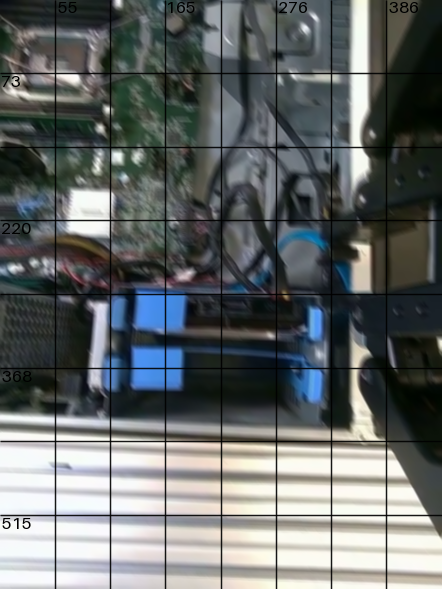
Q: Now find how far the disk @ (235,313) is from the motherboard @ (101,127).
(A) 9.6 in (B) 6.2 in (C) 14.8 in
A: A
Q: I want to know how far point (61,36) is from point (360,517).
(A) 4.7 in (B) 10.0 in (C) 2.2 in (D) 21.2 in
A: D
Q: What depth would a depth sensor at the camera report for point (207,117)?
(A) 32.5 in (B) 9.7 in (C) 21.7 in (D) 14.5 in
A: D
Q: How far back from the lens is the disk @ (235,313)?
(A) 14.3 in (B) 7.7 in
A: B
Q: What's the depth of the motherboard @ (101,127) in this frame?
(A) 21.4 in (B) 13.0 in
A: B
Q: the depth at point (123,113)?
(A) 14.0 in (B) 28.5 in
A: A
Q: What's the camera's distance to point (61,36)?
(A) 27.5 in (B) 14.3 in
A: B
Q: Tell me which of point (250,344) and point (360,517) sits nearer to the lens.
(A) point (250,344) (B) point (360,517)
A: A
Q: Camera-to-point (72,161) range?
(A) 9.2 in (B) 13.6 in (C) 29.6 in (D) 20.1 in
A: B
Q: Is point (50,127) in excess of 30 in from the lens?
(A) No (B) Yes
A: A
